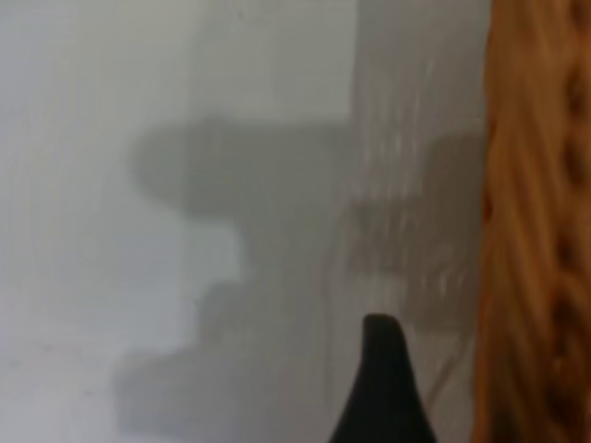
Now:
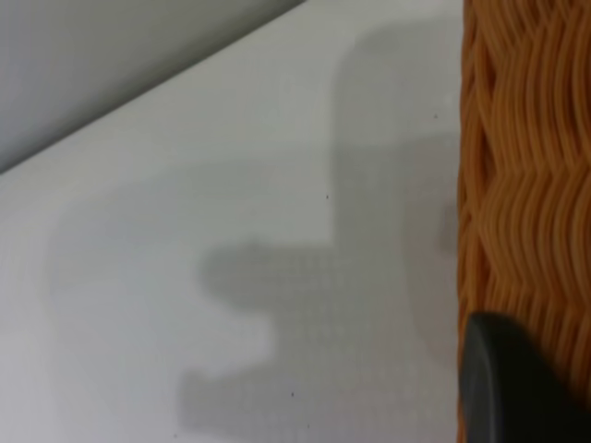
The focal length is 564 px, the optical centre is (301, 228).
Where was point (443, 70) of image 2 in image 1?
out of view
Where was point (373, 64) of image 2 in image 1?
out of view
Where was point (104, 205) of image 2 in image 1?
out of view
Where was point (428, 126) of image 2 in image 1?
out of view
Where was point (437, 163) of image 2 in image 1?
out of view
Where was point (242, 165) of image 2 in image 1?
out of view
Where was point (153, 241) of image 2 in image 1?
out of view
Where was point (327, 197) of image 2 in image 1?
out of view
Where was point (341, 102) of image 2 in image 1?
out of view
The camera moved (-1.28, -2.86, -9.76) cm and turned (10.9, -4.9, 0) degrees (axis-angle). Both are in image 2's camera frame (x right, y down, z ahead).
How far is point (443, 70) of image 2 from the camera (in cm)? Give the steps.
In image 1: out of view, so can't triangulate
Estimated depth ≈ 30.2 cm
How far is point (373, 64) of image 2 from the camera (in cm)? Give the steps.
In image 1: out of view, so can't triangulate
Estimated depth ≈ 30.2 cm
